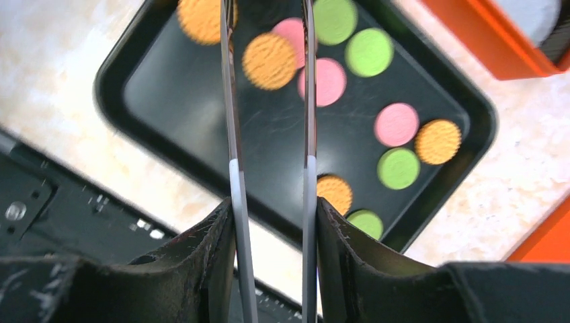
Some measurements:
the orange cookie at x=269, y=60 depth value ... 26 cm
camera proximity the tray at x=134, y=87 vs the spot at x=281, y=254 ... the tray at x=134, y=87
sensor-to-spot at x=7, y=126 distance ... 26 cm
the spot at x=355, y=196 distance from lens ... 32 cm
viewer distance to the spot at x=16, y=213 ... 26 cm
